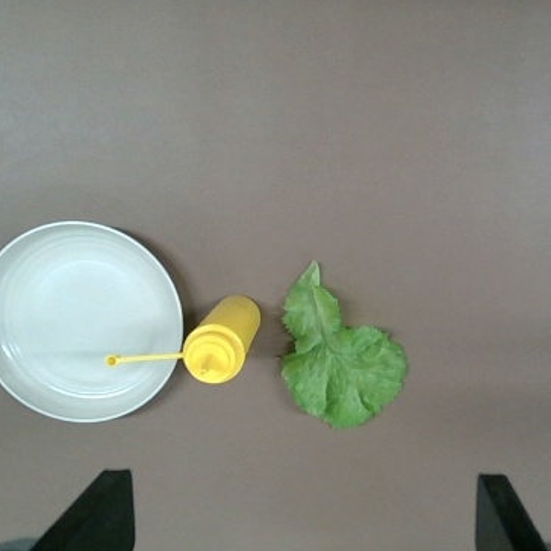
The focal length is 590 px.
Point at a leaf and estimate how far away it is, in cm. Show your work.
Position in the image: (342, 371)
Edge pixels: (285, 312), (382, 407)
Apparent span = sqrt((382 - 285)^2 + (407 - 312)^2) = 136 px
Physical span ≈ 14.0 cm
Distance = focal length * physical span / apparent span = 590 * 14.0 / 136 = 60.7 cm
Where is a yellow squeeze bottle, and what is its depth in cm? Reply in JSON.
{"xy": [215, 347], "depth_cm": 44.3}
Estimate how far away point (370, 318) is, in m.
0.599
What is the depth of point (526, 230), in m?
0.592
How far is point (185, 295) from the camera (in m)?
0.589
